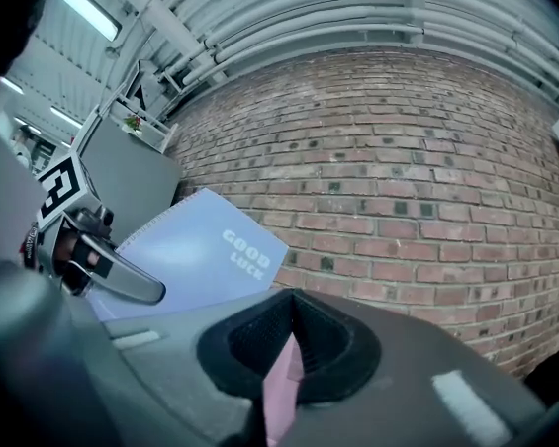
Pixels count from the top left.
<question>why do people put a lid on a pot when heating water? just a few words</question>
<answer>so it boils faster</answer>
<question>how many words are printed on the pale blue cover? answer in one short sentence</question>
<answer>there are two words printed on it.</answer>
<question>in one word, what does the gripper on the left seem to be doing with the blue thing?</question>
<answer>holding</answer>
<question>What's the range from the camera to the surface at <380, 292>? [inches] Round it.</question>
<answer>13 in</answer>
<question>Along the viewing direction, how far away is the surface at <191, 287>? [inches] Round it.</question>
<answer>6 in</answer>
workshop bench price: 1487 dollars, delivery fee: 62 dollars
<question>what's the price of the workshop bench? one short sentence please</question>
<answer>the workshop bench costs 1487 dollars.</answer>
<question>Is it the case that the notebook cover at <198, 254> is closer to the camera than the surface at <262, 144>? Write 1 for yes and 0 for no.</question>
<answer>1</answer>
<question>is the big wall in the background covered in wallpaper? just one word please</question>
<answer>no</answer>
